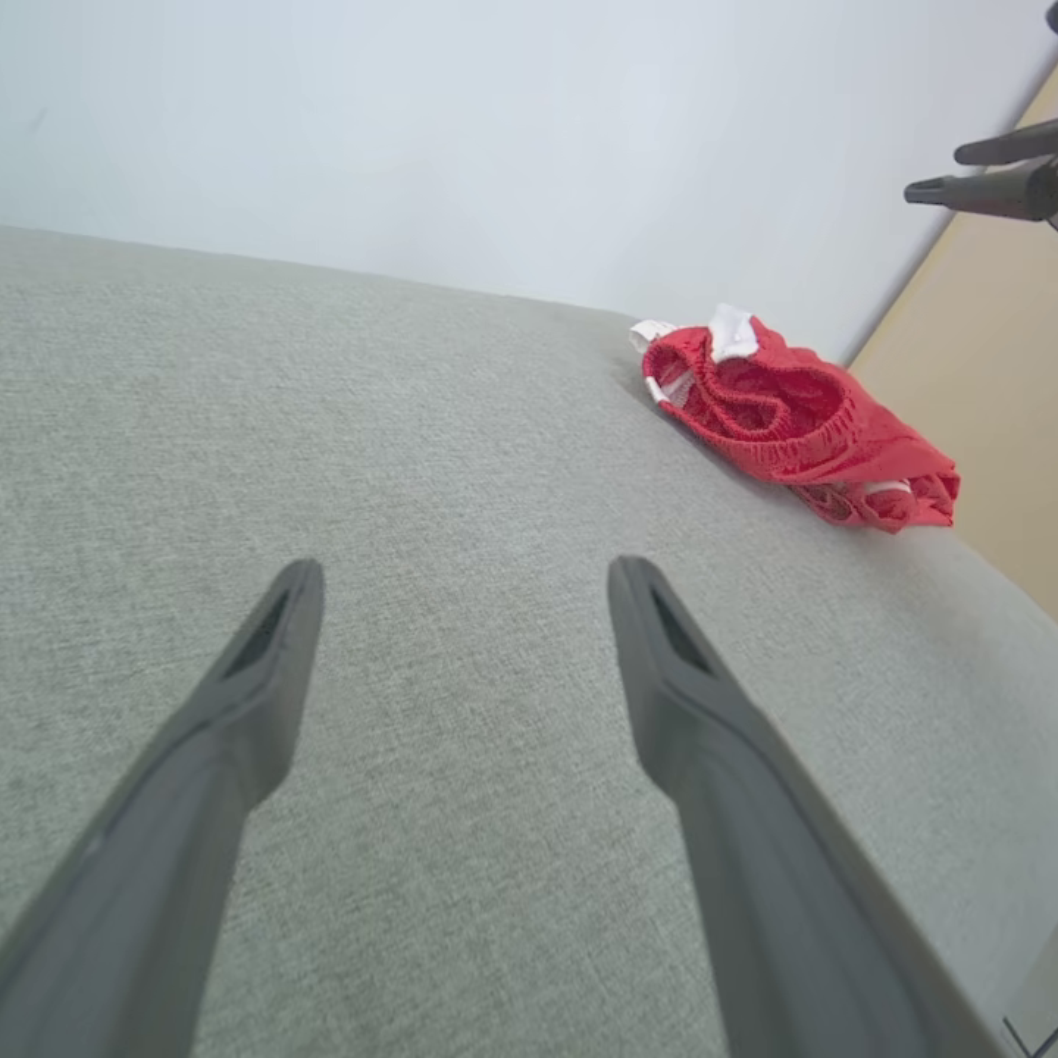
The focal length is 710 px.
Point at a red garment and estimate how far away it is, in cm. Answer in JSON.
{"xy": [775, 406], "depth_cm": 36.2}
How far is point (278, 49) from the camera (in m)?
0.514
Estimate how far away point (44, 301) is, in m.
0.256
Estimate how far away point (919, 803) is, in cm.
24.8
